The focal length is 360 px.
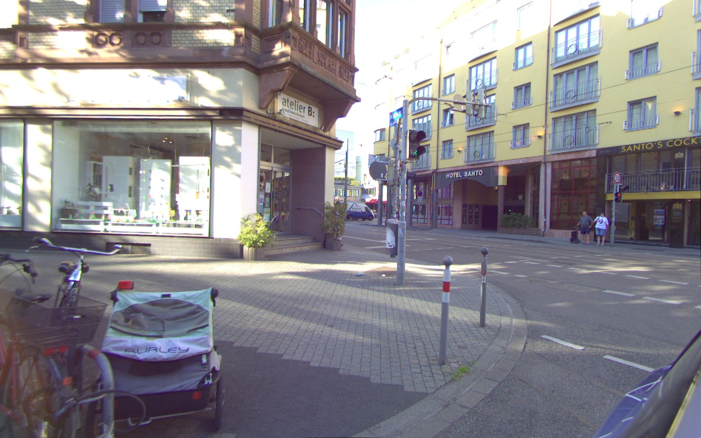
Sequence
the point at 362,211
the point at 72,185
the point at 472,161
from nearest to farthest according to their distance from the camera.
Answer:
the point at 72,185 → the point at 472,161 → the point at 362,211

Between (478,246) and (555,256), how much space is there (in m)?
3.42

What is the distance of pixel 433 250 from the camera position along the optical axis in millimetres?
13966

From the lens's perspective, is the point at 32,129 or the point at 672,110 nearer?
the point at 32,129

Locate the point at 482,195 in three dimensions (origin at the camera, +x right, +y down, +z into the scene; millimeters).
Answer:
(13267, -1807, 35139)

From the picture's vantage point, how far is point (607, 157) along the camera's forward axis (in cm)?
2090

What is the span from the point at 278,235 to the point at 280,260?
2194mm

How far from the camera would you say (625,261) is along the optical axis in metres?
11.3

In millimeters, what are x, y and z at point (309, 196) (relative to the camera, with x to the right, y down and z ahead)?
(-1208, -581, 11888)

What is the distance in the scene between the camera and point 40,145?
901 centimetres

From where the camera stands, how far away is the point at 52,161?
9001 mm

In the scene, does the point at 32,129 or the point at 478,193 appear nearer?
the point at 32,129

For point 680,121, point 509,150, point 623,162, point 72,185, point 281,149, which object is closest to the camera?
point 72,185

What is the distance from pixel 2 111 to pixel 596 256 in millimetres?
18010

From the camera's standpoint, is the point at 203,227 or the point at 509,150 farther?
the point at 509,150

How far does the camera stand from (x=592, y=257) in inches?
492

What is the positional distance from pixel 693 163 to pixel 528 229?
9.17 m

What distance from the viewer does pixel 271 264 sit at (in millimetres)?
8056

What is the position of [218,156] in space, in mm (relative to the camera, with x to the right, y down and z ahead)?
(-3048, -1345, 8661)

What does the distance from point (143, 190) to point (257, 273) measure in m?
4.83

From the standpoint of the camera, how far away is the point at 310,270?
778cm

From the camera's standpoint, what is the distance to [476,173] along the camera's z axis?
28939 millimetres

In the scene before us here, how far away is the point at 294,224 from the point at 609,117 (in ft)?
64.4
